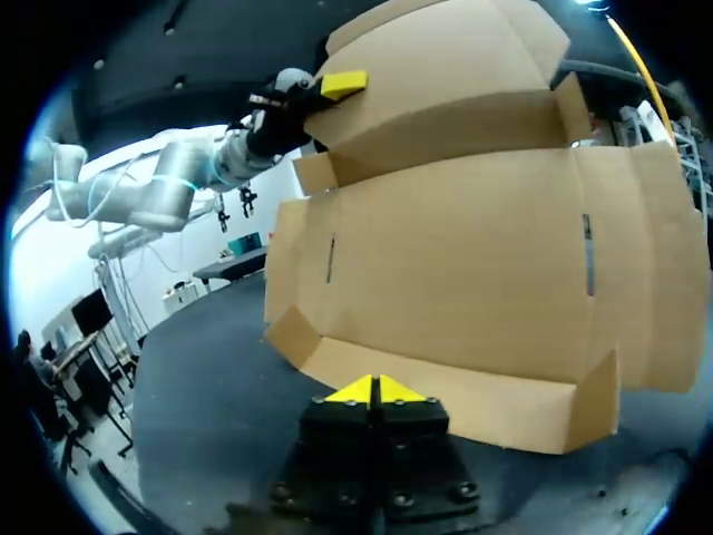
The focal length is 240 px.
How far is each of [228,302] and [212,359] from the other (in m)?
0.24

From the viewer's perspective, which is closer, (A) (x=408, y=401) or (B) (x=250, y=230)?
(A) (x=408, y=401)

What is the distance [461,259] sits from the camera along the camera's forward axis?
126 millimetres

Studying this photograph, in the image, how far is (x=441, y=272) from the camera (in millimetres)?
135

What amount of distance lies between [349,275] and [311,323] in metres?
0.07

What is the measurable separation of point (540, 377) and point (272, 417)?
0.17 metres

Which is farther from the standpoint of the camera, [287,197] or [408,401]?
[287,197]

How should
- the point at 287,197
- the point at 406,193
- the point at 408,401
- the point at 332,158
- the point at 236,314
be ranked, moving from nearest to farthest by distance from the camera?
the point at 408,401, the point at 406,193, the point at 332,158, the point at 236,314, the point at 287,197

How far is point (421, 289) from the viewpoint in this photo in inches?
5.71

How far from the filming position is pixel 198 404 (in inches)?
5.53

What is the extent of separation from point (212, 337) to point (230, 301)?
177 mm

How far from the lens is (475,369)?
0.12 metres

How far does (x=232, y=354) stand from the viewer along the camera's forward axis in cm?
21.5

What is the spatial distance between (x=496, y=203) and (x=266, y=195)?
11.508ft

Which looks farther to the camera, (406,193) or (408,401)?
(406,193)

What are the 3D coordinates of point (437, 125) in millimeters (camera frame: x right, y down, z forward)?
(43, -107, 125)

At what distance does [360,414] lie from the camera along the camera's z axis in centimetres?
7.3

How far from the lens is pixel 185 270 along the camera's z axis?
6.759 ft

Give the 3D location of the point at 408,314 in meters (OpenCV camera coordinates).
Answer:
(0.023, 0.019, 0.152)

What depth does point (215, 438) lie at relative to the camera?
107mm

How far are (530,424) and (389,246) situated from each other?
5.58 inches

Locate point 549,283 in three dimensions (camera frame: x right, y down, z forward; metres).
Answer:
(0.090, -0.001, 0.094)

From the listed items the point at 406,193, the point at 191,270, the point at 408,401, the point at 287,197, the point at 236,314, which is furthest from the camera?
the point at 287,197
